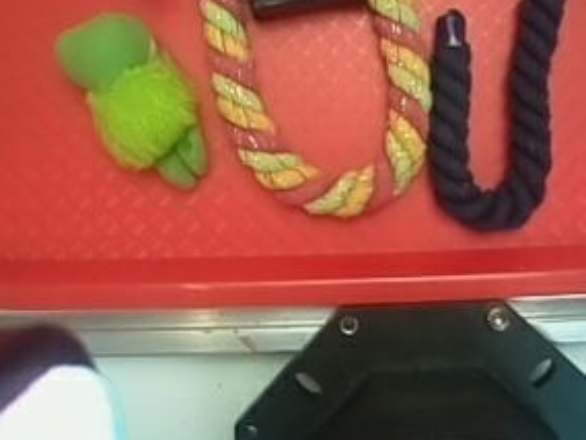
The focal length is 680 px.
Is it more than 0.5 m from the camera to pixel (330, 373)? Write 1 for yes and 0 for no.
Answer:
0
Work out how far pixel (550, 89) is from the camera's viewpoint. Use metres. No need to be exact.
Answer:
0.27
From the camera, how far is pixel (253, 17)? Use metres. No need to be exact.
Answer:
0.28
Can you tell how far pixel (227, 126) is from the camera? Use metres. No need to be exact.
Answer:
0.28
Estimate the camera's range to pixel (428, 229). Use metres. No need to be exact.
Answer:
0.28
